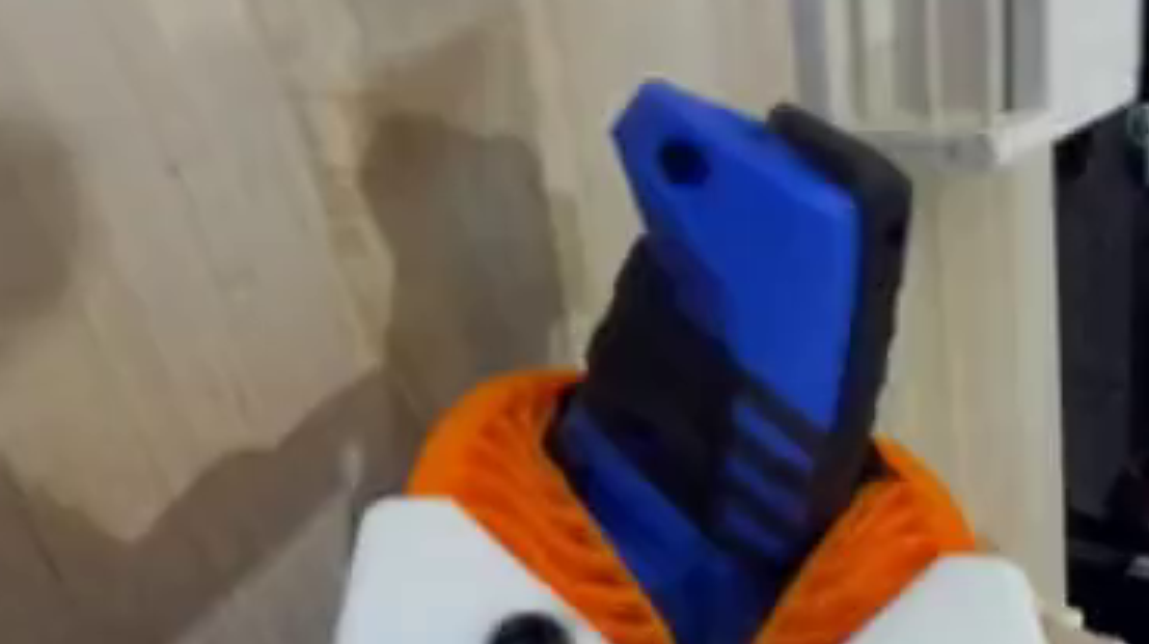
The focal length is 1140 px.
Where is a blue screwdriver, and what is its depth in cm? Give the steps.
Pixel: (736, 387)
Opposite edges: (568, 398), (871, 456)
Apparent size = √((871 − 568)² + (456 − 398)²) = 309 px
True size ≈ 4.7 cm
Distance from the camera = focal length × true size ÷ apparent size = 1140 × 4.7 ÷ 309 = 17.3 cm
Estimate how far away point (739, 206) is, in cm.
16.5
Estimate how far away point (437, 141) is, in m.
0.212
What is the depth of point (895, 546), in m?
0.160
